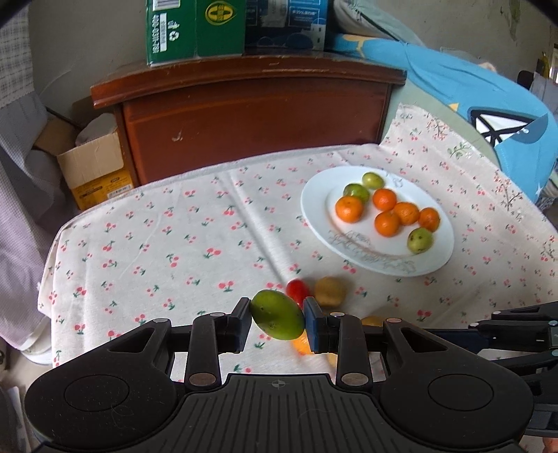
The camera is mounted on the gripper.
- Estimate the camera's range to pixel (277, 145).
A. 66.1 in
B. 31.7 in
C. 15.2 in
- C. 15.2 in
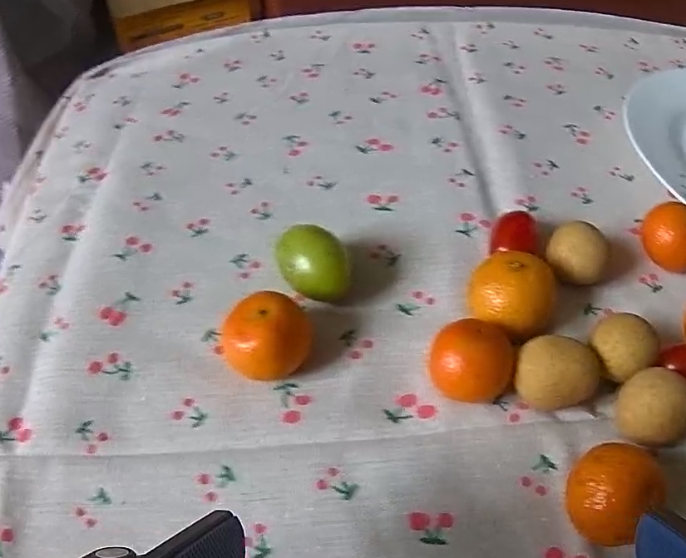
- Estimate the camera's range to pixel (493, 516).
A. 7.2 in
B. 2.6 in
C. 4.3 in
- A. 7.2 in
